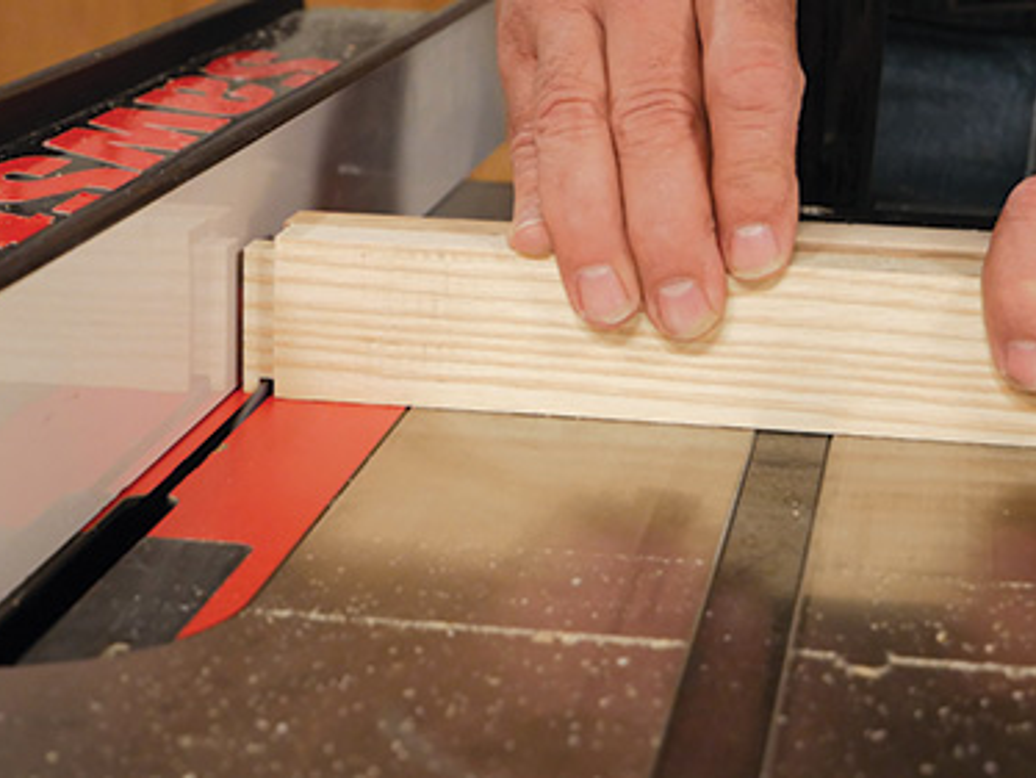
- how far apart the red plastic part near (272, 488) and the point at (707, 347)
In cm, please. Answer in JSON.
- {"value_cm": 10.8}
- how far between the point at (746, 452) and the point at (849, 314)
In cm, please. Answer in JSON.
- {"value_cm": 3.9}
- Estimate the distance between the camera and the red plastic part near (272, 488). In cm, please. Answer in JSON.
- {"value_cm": 52.8}
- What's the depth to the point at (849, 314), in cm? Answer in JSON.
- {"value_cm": 55.0}
